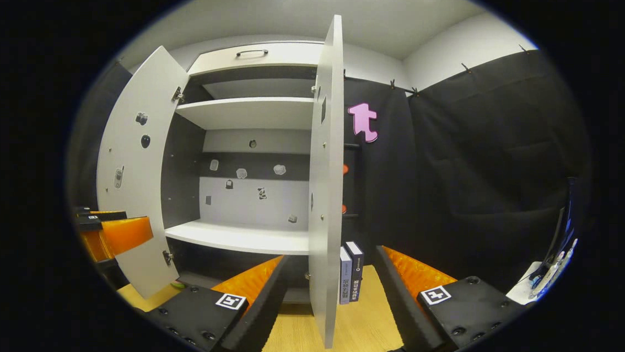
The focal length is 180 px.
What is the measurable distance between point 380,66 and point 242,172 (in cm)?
205.7

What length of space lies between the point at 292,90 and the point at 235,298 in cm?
70.1

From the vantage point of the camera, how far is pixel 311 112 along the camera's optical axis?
0.488m

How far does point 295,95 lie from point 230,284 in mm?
715

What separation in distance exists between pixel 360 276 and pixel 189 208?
62.9 centimetres

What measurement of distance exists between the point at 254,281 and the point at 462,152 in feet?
3.246

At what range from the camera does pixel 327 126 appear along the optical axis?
0.188 m

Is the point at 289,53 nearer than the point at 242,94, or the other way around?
the point at 289,53

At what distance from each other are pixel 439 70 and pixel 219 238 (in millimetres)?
2248

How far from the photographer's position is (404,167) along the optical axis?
0.890 meters

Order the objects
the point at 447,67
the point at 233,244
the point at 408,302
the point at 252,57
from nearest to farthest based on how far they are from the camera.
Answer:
the point at 408,302
the point at 233,244
the point at 252,57
the point at 447,67

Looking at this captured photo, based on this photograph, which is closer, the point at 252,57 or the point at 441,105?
the point at 252,57

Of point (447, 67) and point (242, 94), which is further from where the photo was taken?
point (447, 67)

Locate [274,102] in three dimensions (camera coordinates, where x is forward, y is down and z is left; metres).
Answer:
(0.428, -0.224, 0.105)

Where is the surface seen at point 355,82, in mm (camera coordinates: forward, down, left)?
(972, -696, -264)

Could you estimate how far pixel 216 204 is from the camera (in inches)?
22.37

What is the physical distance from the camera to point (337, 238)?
0.159 meters

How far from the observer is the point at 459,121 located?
2.141ft

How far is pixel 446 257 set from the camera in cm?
60.3

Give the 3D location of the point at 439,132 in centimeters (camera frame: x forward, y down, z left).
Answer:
(78.3, -28.8, -71.9)

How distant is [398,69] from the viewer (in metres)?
1.620

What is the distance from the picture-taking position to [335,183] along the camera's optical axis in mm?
163

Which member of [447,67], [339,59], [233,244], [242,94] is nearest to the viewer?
[339,59]
